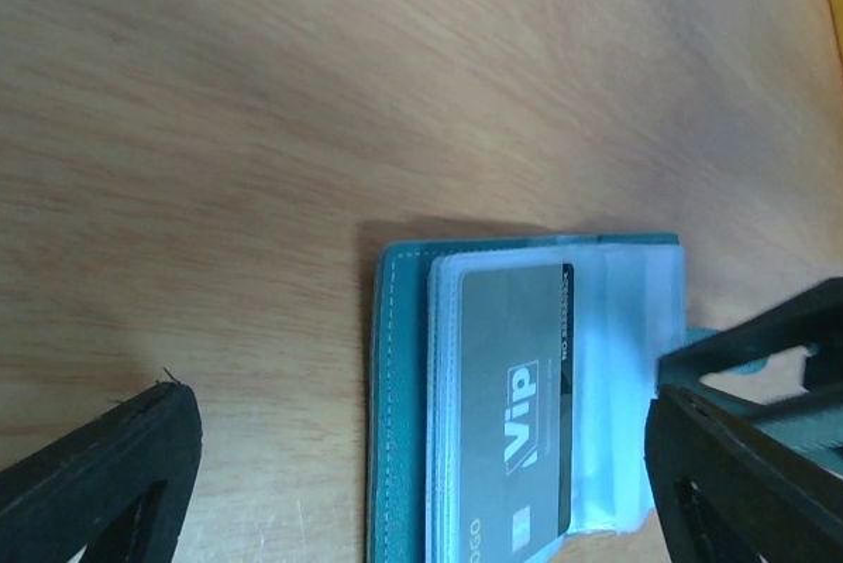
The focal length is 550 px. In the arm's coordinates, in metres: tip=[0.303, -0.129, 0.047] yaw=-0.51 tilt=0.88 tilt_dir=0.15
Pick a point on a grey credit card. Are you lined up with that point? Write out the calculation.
Grey credit card: pixel (515, 309)
Spot straight below the gripper: (301, 374)
Offset right in the picture ≈ 0.059 m
Offset up in the picture ≈ 0.012 m
Picture right, in the arm's axes = (cos(yaw), sin(yaw)) = (cos(-0.51), sin(-0.51)) = (0.873, -0.488)
Picture up, in the arm's axes = (-sin(yaw), cos(yaw)) = (0.488, 0.873)
Move = offset right · picture right + offset up · picture up = 0.059 · (0.873, -0.488) + 0.012 · (0.488, 0.873) = (0.057, -0.018) m
Goal = tip + move = (0.303, -0.129) + (0.057, -0.018) = (0.360, -0.147) m
Distance to move = √(0.057² + (-0.018)²) = 0.060 m
Lined up (within 0.02 m)? 0.060 ≥ 0.02, so no
